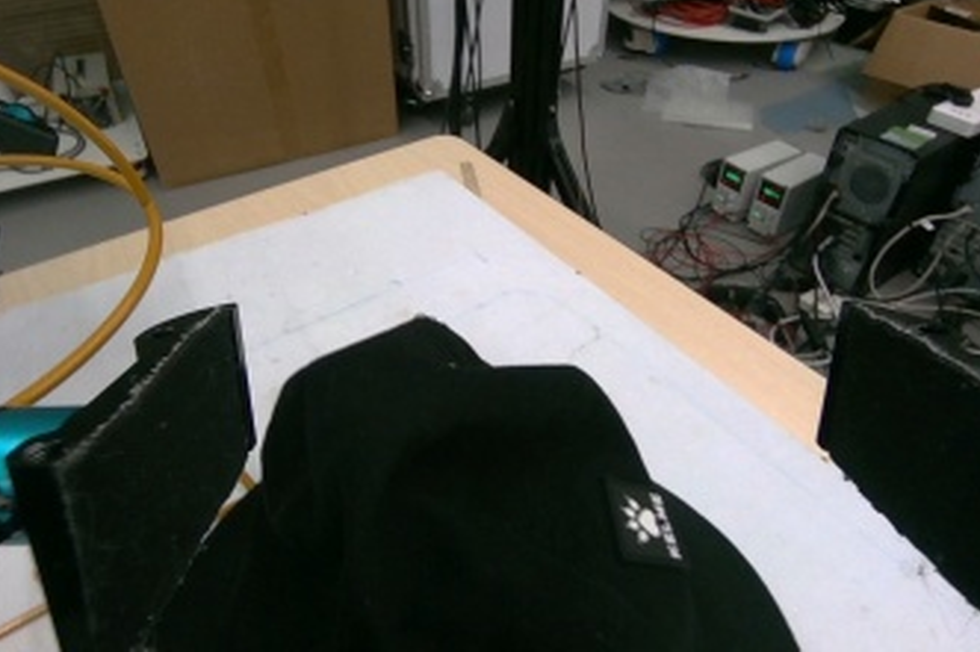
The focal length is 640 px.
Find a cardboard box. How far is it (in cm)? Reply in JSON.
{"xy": [246, 25], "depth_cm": 171.1}
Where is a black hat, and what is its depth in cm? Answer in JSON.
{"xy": [456, 523], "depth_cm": 15.5}
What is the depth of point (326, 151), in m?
2.03
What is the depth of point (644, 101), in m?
2.31
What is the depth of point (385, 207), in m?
0.54
